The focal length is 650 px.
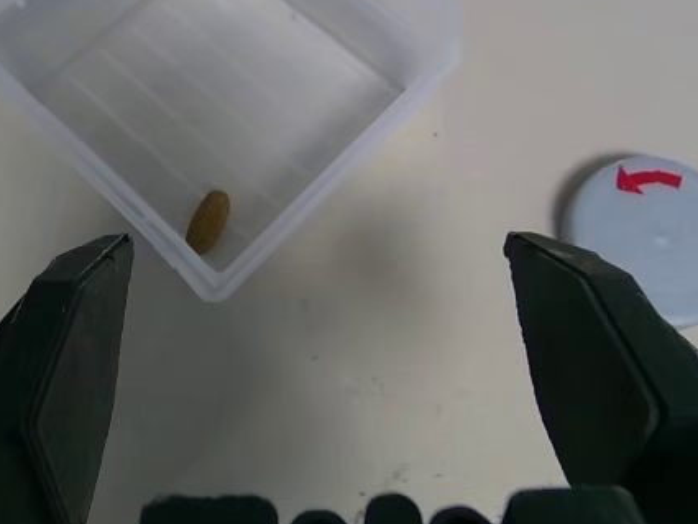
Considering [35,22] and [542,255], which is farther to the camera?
[35,22]

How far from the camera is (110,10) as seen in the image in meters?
0.199

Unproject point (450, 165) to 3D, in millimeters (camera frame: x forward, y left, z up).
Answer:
(200, -30, 30)

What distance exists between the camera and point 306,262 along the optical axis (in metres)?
0.187

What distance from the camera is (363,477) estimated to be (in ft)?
0.559

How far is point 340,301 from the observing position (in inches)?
7.25

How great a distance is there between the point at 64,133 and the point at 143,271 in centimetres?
5.2

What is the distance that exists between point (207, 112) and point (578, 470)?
0.146 meters

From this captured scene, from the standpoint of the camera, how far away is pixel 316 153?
0.197 m

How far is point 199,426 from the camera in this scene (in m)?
0.170

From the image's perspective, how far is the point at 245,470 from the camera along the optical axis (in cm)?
16.8

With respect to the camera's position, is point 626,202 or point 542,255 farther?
point 626,202

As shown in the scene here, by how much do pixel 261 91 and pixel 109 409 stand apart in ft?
0.409

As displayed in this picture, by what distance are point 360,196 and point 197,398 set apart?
75mm

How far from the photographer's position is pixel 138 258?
181mm

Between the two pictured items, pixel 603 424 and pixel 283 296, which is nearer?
pixel 603 424

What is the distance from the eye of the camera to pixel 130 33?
0.666 ft

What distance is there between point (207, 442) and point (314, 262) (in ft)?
0.188

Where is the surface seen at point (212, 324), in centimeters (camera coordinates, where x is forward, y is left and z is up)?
(17.9, 3.8, -1.7)

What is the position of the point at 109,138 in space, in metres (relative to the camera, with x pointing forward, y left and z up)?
(0.191, 0.074, 0.038)

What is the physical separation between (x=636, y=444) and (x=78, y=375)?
0.246 feet
